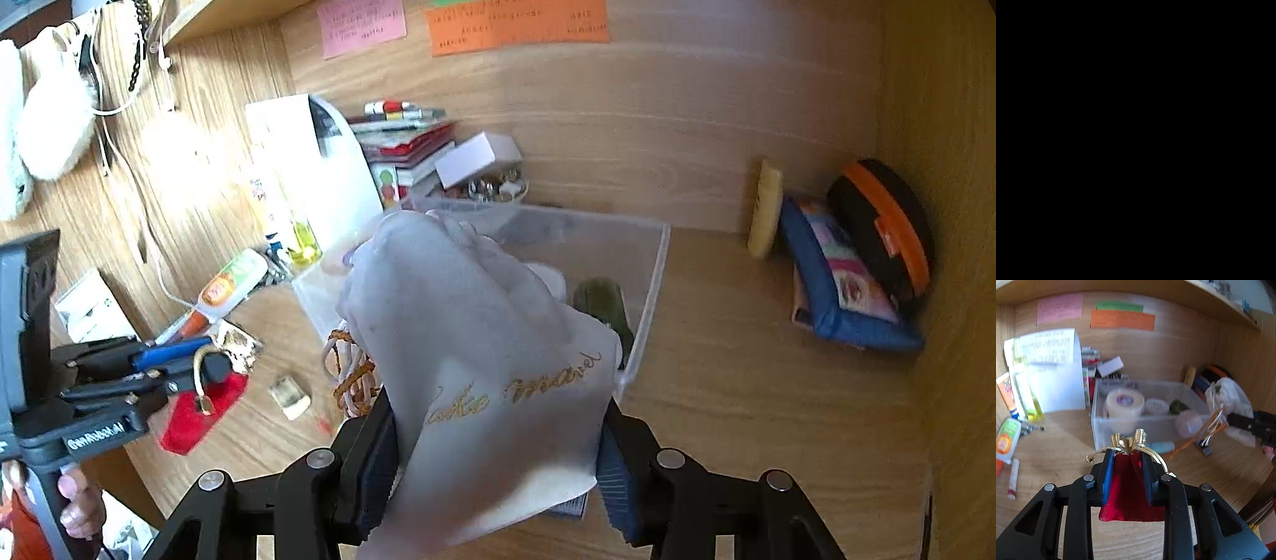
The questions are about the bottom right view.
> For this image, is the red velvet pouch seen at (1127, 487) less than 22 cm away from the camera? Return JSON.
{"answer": true}
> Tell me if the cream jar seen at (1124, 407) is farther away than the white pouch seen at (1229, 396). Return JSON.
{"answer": true}
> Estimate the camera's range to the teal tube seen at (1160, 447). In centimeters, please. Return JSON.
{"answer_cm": 25.3}
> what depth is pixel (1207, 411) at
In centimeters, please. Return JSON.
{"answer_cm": 27.8}
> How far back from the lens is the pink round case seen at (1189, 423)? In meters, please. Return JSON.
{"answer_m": 0.252}
